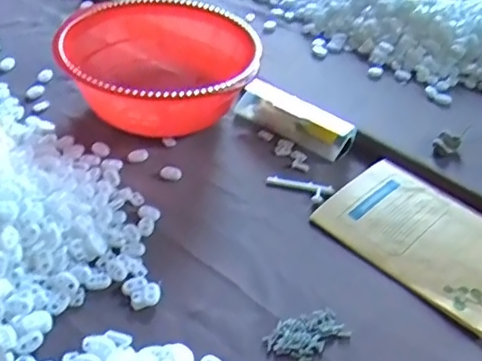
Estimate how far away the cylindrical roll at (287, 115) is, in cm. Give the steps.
Edge pixels: (243, 94), (350, 147)
Actual size ≈ 14.7 cm
Size in the image = √((350 - 243)² + (147 - 94)²) = 119 px
Focal length ≈ 550 px
Depth = focal length × actual size / size in the image = 550 × 14.7 / 119 = 67.9 cm
